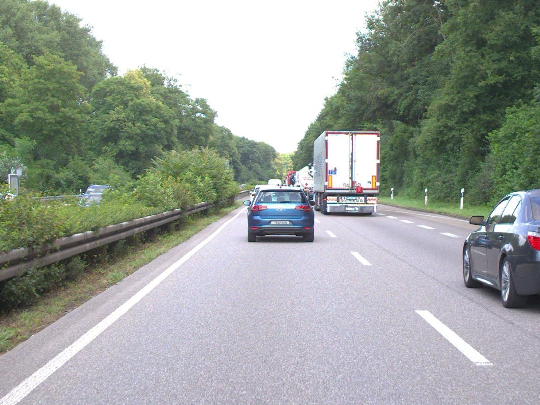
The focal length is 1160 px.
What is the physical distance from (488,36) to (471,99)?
13.4ft

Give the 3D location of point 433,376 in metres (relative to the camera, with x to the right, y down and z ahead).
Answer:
(1.30, 1.37, 9.14)

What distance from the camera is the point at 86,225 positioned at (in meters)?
16.3

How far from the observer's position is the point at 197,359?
988 centimetres

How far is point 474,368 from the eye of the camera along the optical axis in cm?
951

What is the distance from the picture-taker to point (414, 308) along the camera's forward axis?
13965 mm

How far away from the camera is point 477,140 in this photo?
70.1 metres

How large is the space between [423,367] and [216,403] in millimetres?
2298

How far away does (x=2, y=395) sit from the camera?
818cm

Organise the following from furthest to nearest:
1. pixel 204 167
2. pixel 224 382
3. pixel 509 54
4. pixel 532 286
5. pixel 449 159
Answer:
pixel 449 159, pixel 509 54, pixel 204 167, pixel 532 286, pixel 224 382

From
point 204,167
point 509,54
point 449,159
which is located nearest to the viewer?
point 204,167

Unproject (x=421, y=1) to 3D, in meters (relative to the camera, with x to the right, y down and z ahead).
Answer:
(10.40, -13.66, 79.09)

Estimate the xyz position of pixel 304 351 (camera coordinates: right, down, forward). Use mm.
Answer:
(316, 1339, 10460)

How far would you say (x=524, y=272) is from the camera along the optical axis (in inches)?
528

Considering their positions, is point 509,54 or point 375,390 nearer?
point 375,390

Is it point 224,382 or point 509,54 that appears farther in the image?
point 509,54

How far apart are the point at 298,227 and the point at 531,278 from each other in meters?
15.6

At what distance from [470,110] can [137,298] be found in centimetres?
4994

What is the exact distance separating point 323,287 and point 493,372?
25.1ft

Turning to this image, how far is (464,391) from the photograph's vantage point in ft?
27.7

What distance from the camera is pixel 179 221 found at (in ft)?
109

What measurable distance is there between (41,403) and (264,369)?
2.12 m
